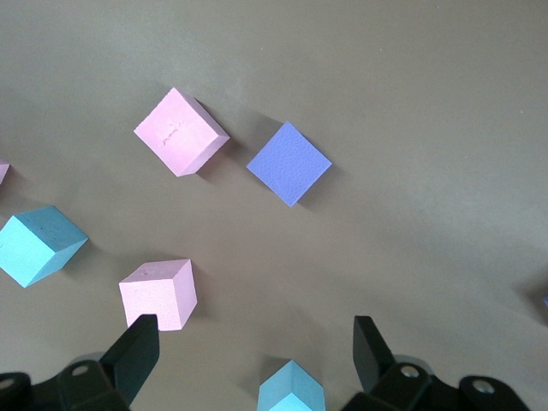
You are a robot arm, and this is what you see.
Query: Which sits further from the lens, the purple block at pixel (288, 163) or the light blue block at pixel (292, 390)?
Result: light blue block
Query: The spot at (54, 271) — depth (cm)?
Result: 40.7
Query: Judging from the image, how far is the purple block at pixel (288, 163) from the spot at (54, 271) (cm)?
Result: 32.2
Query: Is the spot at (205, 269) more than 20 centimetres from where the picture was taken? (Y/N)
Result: Y
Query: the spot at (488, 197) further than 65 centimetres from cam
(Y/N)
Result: N
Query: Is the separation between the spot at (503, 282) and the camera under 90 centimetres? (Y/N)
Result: Y
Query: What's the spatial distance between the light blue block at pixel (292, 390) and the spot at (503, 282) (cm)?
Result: 28.5
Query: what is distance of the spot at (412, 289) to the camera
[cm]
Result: 40.7
